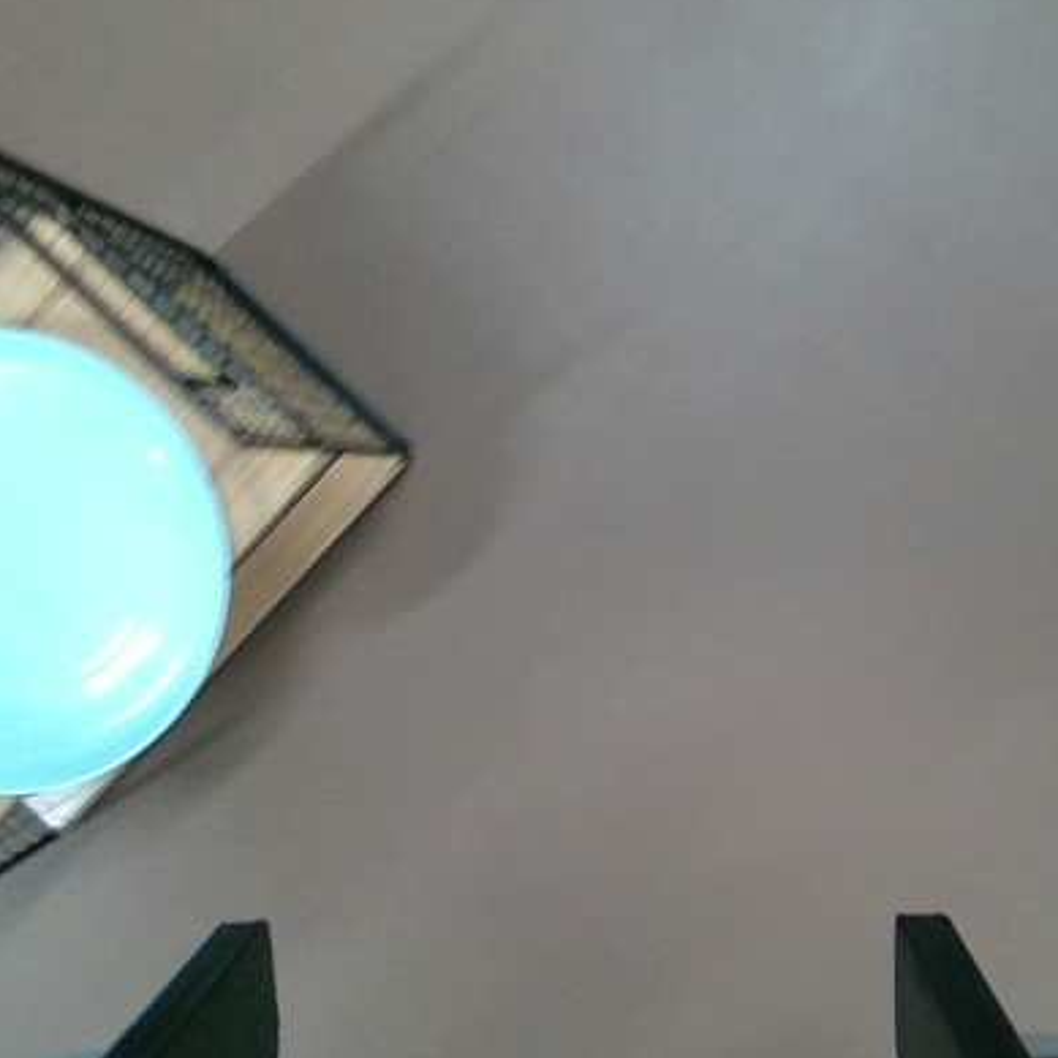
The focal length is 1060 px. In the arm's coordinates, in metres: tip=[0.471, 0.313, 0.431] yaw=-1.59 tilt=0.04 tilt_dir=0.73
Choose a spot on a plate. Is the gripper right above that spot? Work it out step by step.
Plate: pixel (4, 548)
Going straight down, the gripper lands at: (646, 589)
Offset right in the image ≈ -0.257 m
Offset up in the image ≈ 0.040 m
Image right, in the arm's axes = (cos(yaw), sin(yaw)) = (cos(-1.59), sin(-1.59)) = (-0.019, -1.000)
Image up, in the arm's axes = (-sin(yaw), cos(yaw)) = (1.000, -0.019)
Move = offset right × image right + offset up × image up = -0.257 × (-0.019, -1.000) + 0.040 × (1.000, -0.019) = (0.045, 0.256) m
Goal = tip + move = (0.471, 0.313) + (0.045, 0.256) = (0.516, 0.569) m
Distance to move = √(0.045² + 0.256²) = 0.260 m
Lined up (within 0.02 m)? 0.260 ≥ 0.02, so no
